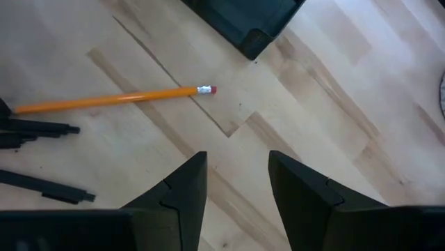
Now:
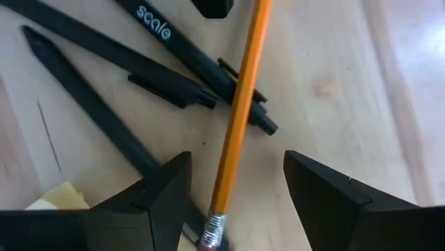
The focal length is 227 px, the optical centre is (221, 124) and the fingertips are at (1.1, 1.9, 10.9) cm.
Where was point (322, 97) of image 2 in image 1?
[96, 116]
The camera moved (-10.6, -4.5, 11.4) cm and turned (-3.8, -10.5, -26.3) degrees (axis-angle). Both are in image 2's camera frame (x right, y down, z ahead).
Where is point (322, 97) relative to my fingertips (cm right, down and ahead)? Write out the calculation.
Match in image 1: (96, 116)
Lens distortion: small
Without the rotation = (96, 116) rotated by (3.8, 10.5, 26.3) degrees = (162, 60)
Parallax in x = 162 - 322 = -160 px
Pixels from centre = 162 - 221 = -59 px
Depth = (focal length * move right - pixels from centre * move ahead) / parallax = (227 * (-10.6) - (-59) * 11.4) / (-160) = (-2406.2 - (-672.6)) / (-160) = -1733.6 / (-160) = 10.8 cm
Right of the camera = (x - centre x) * depth / focal length = (322 - 221) * 10.8 / 227 = 4.8 cm
Down from the camera = (y - centre y) * depth / focal length = (97 - 124) * 10.8 / 227 = -1.3 cm
From the fingertips = (right, down, depth) - fingertips = (4.8, -1.3, 10.8) - (1.1, 1.9, 10.9) = (3.7, -3.2, -0.1) cm
Between the fingers? no
